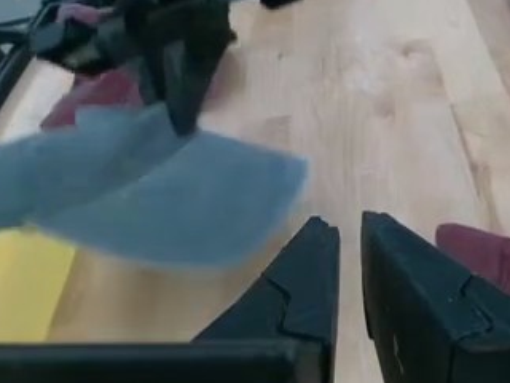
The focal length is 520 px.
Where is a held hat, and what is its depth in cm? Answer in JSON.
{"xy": [133, 195], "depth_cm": 27.8}
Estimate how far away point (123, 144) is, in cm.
28.3
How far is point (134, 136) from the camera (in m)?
0.29
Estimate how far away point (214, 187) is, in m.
0.29
